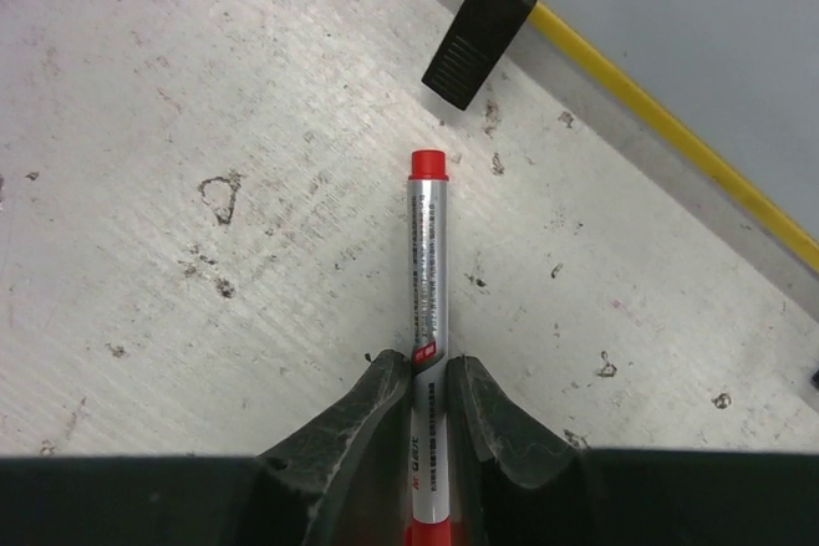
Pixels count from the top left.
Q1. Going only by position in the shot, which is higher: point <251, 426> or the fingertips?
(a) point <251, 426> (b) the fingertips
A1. (b)

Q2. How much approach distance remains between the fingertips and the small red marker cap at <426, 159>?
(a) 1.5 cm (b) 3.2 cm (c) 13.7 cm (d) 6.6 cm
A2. (b)

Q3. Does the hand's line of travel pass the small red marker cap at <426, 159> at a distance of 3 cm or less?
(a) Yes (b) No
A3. (b)

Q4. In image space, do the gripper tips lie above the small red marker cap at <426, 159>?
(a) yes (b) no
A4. (b)

